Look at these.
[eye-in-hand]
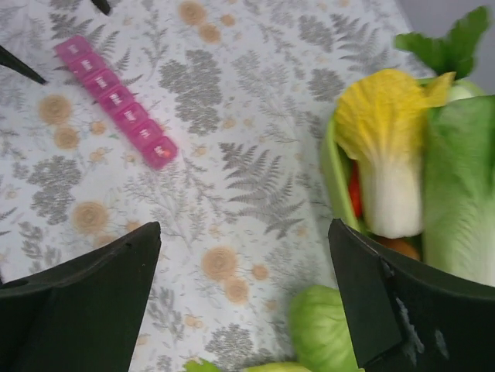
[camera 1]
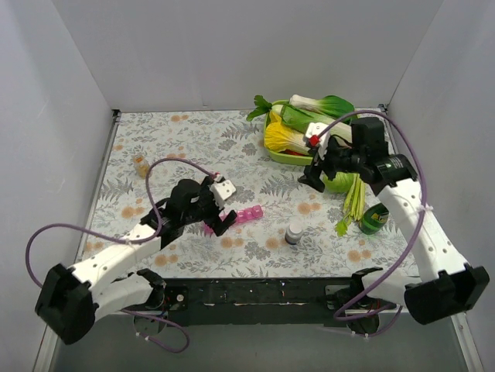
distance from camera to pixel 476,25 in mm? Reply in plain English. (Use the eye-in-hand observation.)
That's 358 mm.
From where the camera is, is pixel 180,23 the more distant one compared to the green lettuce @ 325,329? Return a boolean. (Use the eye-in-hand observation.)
True
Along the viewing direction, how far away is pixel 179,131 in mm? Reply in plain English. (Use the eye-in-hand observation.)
415 mm from the camera.
